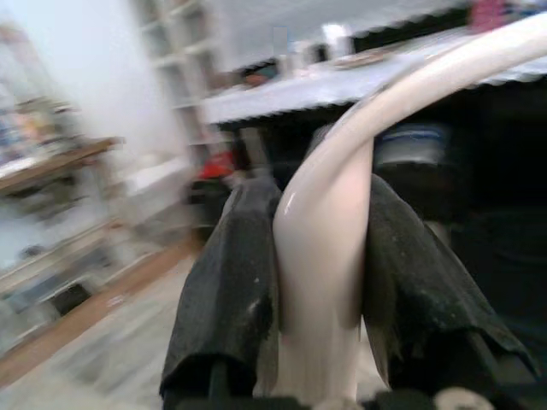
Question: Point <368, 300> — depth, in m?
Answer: approximately 0.069 m

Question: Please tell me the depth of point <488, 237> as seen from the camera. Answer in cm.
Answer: approximately 95.4 cm

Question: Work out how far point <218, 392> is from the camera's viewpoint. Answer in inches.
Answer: approximately 2.4 in

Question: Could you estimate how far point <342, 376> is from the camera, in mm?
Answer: approximately 81 mm

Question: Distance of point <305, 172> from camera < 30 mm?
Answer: no

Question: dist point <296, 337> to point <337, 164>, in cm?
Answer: approximately 3.9 cm

